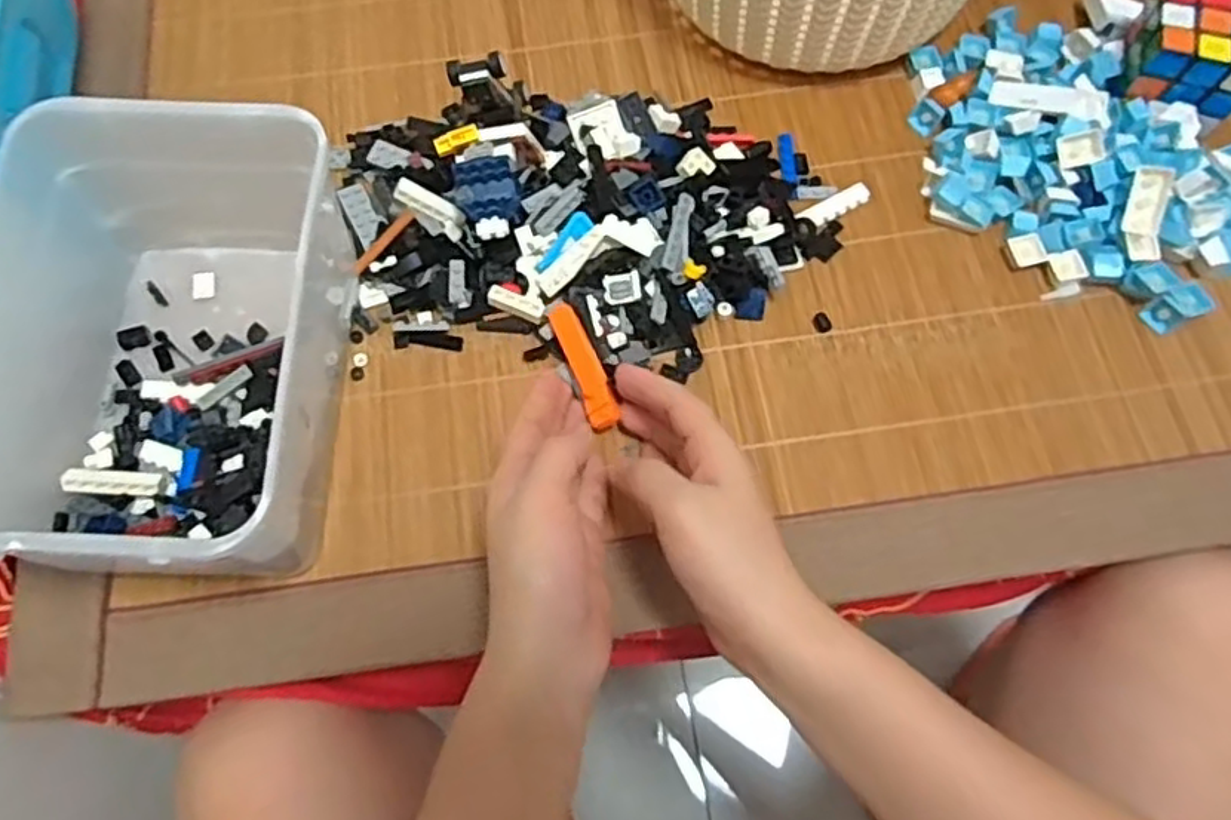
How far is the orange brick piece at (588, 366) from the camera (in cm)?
47.6
